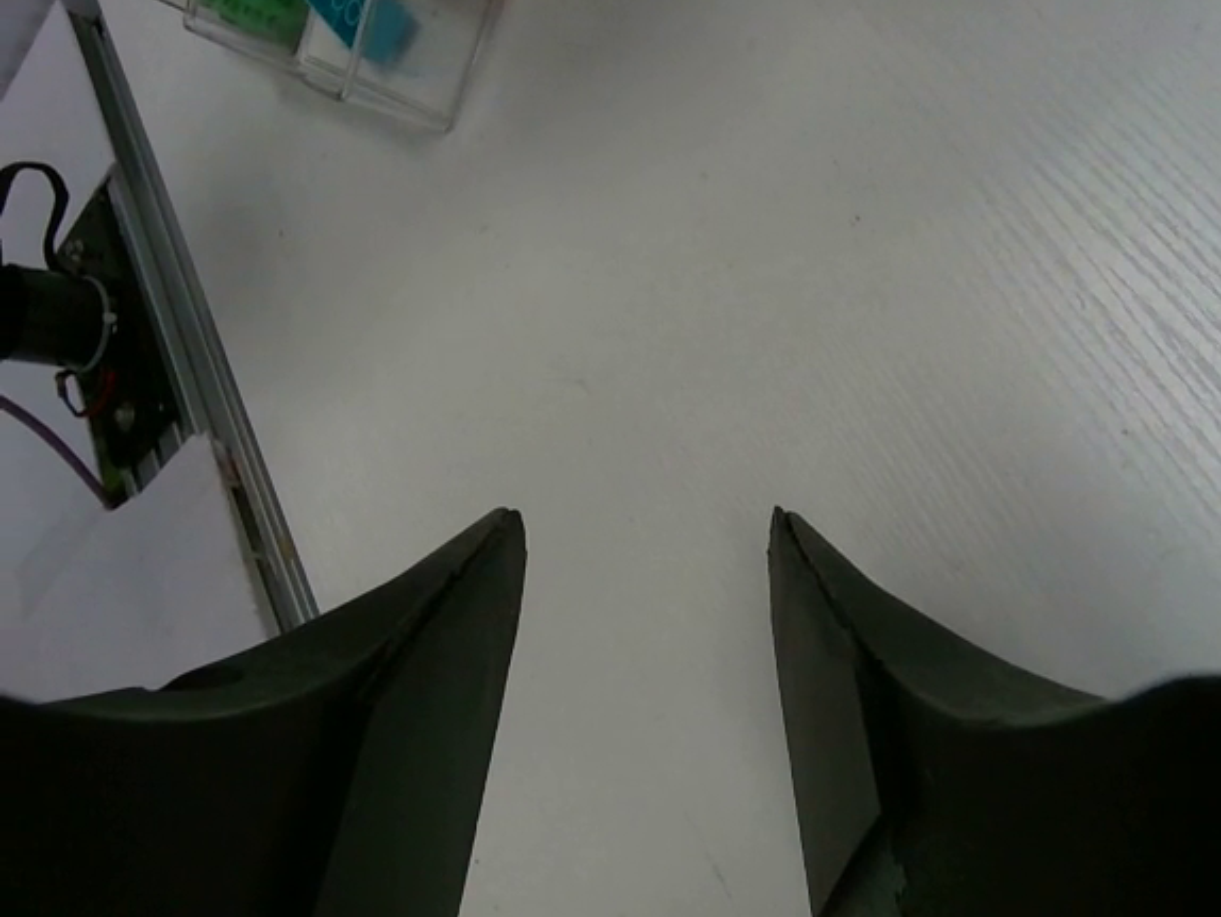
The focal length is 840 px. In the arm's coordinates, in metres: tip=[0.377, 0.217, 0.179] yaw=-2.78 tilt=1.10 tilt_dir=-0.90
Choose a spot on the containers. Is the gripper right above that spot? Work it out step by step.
Containers: pixel (441, 92)
Spot straight below the gripper: (899, 536)
Error right in the picture: about -0.231 m
Error up in the picture: about 0.226 m
Picture right, in the arm's axes = (cos(yaw), sin(yaw)) = (cos(-2.78), sin(-2.78)) = (-0.935, -0.354)
Picture up, in the arm's axes = (-sin(yaw), cos(yaw)) = (0.354, -0.935)
Move = error right * picture right + error up * picture up = -0.231 * (-0.935, -0.354) + 0.226 * (0.354, -0.935) = (0.296, -0.130) m
Goal = tip + move = (0.377, 0.217) + (0.296, -0.130) = (0.673, 0.087) m
Length of the move = sqrt(0.296^2 + (-0.130)^2) = 0.323 m
Lined up (within 0.02 m)? 0.323 >= 0.02, so no
